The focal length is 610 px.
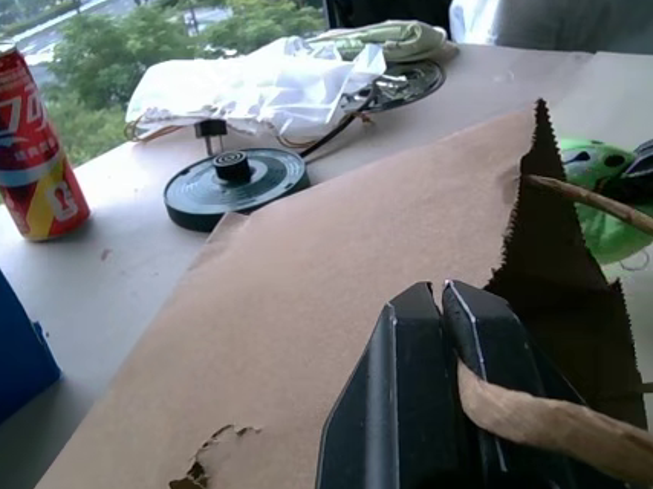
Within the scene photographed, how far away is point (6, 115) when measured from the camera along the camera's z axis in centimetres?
44.6

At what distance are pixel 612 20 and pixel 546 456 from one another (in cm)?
93.0

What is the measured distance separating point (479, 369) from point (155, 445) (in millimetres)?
127

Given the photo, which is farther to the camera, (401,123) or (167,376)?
(401,123)

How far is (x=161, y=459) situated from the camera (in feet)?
0.524

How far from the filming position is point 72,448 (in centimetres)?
19.4

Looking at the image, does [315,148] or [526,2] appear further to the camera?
[526,2]

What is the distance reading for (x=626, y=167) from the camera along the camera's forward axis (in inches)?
10.41

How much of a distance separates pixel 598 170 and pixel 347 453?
0.799 feet

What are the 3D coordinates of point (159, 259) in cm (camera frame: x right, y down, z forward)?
(-12.1, 1.2, 45.4)

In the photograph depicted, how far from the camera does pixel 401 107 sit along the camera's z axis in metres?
0.617

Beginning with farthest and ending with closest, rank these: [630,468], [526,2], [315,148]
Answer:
[526,2]
[315,148]
[630,468]

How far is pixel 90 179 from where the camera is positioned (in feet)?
1.954

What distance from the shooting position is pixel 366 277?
0.537 feet

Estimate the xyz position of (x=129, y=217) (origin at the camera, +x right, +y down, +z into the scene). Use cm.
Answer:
(-16.2, -2.1, 51.7)

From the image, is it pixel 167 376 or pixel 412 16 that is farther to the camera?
pixel 412 16

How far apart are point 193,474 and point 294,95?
46.9 cm

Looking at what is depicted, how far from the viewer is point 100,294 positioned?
431 mm

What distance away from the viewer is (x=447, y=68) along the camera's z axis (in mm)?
707

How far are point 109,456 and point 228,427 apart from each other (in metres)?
0.046

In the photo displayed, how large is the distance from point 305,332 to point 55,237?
407 millimetres

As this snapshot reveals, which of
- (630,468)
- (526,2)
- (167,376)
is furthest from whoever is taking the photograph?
(526,2)

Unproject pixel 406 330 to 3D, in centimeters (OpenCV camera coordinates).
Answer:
(1.0, 1.1, 7.3)
